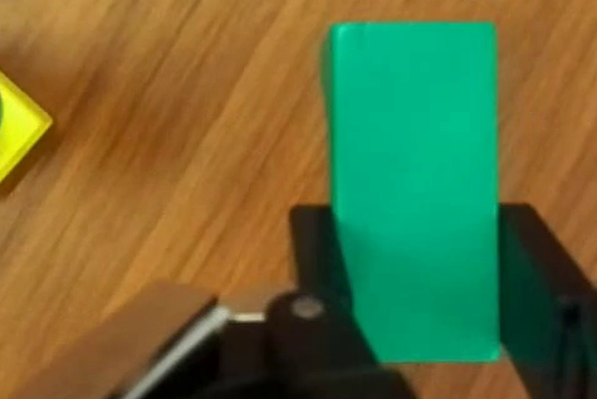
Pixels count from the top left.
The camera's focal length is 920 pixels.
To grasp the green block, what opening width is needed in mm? Approx. 28 mm.
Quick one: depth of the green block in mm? Approx. 154 mm.
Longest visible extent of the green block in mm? Approx. 57 mm.
